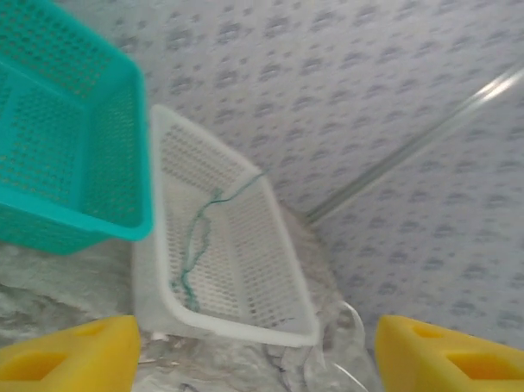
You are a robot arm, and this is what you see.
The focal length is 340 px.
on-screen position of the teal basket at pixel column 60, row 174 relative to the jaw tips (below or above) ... above
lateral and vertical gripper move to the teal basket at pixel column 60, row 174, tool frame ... 242 millimeters to the left, 71 millimeters down
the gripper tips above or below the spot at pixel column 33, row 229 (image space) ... below
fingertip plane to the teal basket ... 322 millimeters
